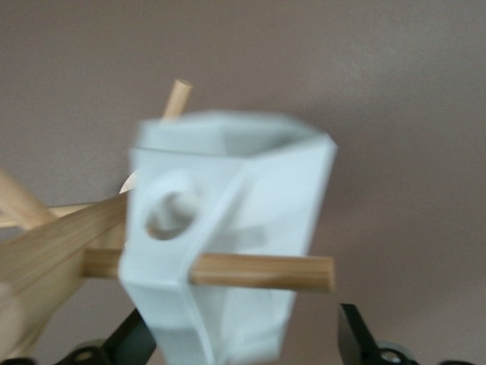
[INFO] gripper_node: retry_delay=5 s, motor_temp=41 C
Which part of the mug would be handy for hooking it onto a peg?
Handle
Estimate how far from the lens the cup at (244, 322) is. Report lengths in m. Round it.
approximately 0.15 metres
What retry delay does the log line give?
The log line gives a retry delay of 5 s.
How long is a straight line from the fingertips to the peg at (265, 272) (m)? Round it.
approximately 0.08 metres
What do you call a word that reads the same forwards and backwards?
A word like that is called a palindrome.
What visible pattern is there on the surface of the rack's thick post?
It has natural grain lines running along its length.
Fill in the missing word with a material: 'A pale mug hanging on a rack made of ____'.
Wood
